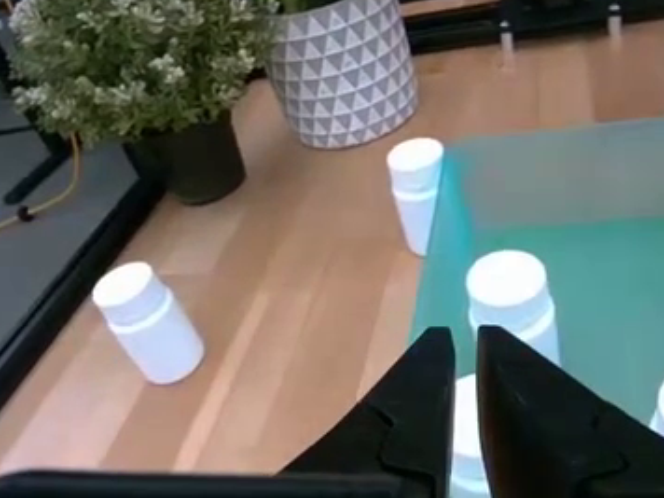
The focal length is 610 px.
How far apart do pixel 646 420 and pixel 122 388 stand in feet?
1.009

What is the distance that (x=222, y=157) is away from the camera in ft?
1.741

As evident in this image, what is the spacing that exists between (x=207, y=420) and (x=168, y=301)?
0.074 meters

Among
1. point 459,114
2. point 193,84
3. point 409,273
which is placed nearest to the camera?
point 409,273

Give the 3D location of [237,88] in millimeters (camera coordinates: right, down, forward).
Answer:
(-68, -118, 454)

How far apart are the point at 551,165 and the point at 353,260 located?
149 millimetres

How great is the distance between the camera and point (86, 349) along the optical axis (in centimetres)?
43.8

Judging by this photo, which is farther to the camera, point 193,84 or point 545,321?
point 193,84

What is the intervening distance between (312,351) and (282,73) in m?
0.264

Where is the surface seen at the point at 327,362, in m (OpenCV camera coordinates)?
(-0.002, 0.068, 0.362)

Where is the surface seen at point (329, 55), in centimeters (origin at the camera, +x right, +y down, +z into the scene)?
(-0.1, -15.9, 49.9)

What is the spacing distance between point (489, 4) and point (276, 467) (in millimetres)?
577

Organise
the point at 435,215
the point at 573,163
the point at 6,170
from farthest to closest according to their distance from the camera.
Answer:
the point at 6,170, the point at 573,163, the point at 435,215

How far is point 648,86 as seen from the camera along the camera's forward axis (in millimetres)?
493

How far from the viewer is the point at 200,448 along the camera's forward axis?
13.45 inches

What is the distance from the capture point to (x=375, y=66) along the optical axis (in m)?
0.515

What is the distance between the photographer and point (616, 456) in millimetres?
59

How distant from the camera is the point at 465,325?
34.1cm

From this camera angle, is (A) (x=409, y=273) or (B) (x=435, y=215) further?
(A) (x=409, y=273)

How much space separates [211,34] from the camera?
0.459 meters

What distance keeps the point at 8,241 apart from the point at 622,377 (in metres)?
2.885

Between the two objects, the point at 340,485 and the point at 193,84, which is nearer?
the point at 340,485

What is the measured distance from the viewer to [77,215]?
274.0 centimetres
